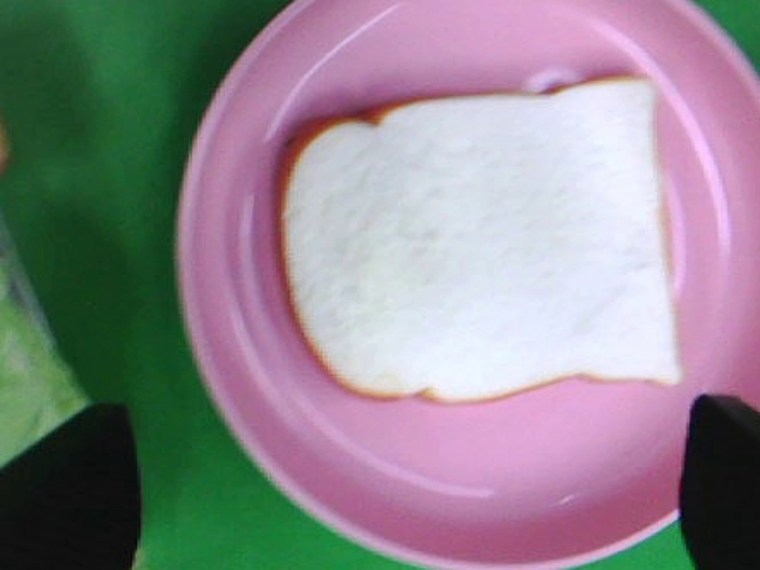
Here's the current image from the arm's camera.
**Would going 6 cm forward take the gripper's fingertips beyond the plate at [546, 479]?**
no

**Toward the white toy bread slice in the image: is the plate at [546, 479] moved up or down?**
up

**Determine whether the white toy bread slice lies to the left or right of the gripper fingers in image coordinates.**
right

**Can you say whether the gripper must move left to come in line with the plate at [546, 479], which is not moving?**
no

